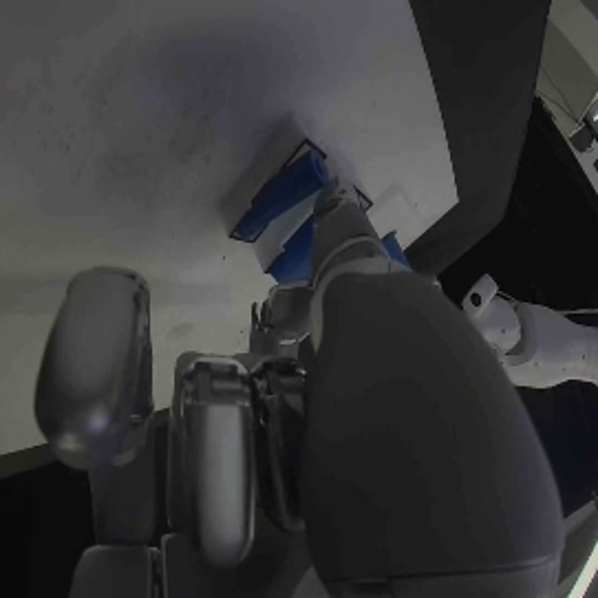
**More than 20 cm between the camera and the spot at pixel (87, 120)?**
No.

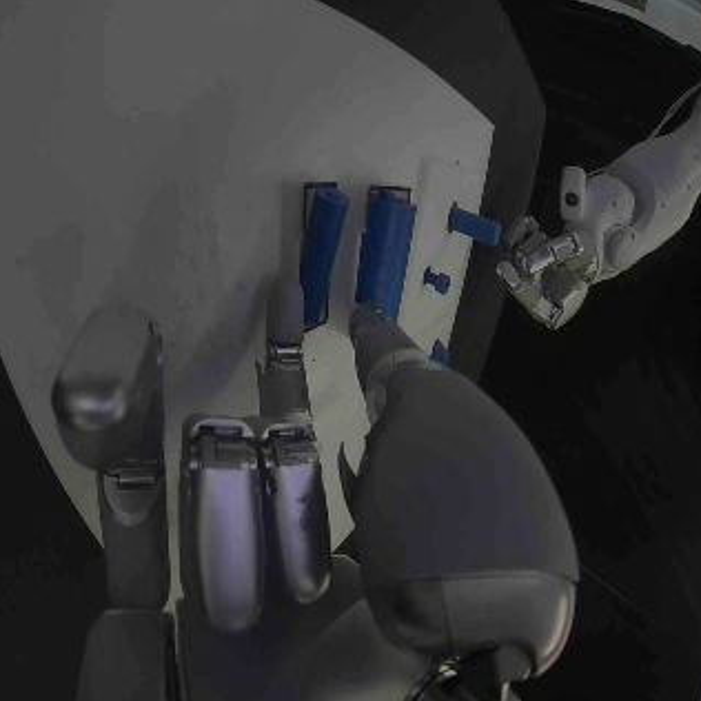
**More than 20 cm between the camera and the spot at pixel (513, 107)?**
Yes.

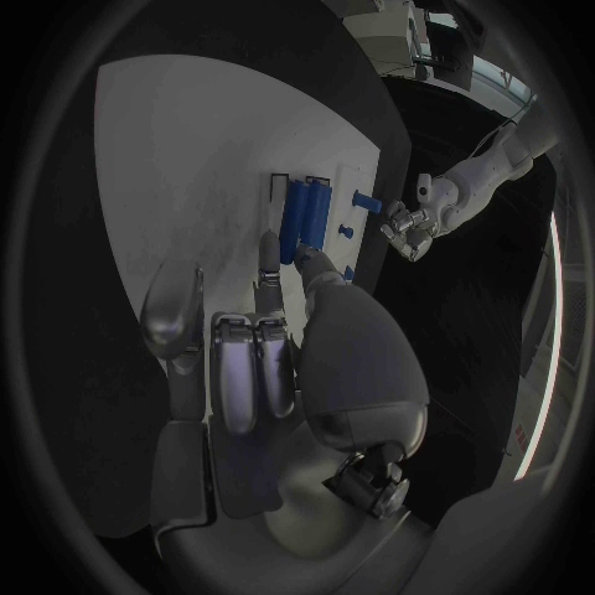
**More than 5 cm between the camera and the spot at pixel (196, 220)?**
Yes.

